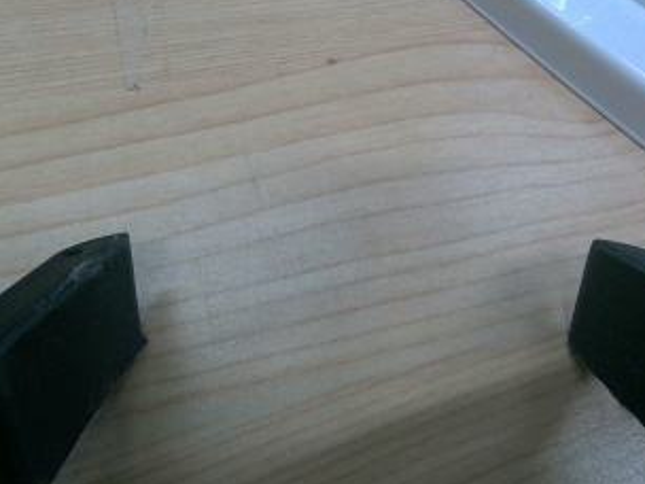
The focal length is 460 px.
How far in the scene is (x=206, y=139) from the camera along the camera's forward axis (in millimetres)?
117

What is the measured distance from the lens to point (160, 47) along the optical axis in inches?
5.13

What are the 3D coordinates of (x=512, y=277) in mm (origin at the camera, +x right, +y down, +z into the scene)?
(42, 8, 104)

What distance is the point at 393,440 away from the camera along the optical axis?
0.291 ft

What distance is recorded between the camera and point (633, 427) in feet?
0.30

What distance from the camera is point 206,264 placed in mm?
103

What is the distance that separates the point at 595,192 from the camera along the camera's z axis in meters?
0.11

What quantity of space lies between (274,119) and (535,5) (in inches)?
3.17

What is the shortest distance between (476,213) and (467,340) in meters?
0.03

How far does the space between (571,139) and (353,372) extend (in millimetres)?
84

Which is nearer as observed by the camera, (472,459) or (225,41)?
(472,459)

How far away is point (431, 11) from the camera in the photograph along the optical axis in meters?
0.14

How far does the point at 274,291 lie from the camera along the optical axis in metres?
0.10

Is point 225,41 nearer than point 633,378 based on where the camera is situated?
No

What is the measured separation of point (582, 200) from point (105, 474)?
120 millimetres

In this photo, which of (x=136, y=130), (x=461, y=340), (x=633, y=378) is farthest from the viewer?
(x=136, y=130)

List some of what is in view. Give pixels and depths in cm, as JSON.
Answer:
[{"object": "bare wooden table", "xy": [308, 145], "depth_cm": 11.7}]

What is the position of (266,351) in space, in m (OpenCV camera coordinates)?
(-0.012, 0.023, 0.095)
